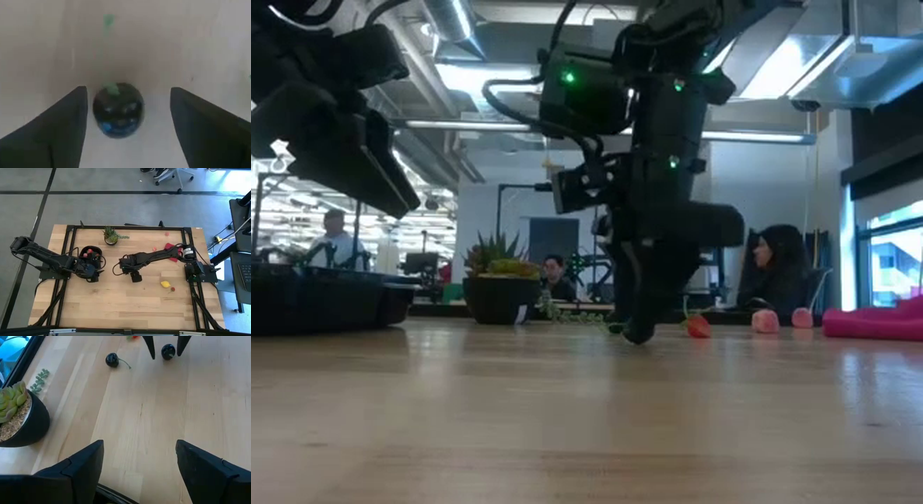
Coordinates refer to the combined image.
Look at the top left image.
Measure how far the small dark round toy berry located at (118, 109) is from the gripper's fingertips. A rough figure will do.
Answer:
approximately 1 centimeter
